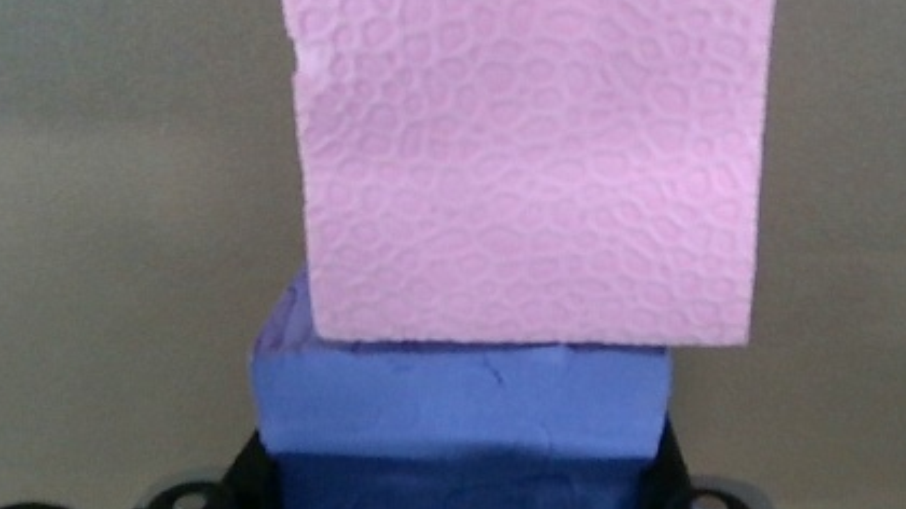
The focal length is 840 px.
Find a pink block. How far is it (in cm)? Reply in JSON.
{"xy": [533, 63], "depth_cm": 10.4}
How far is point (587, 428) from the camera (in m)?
0.117
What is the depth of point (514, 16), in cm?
10.2
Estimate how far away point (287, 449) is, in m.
0.120
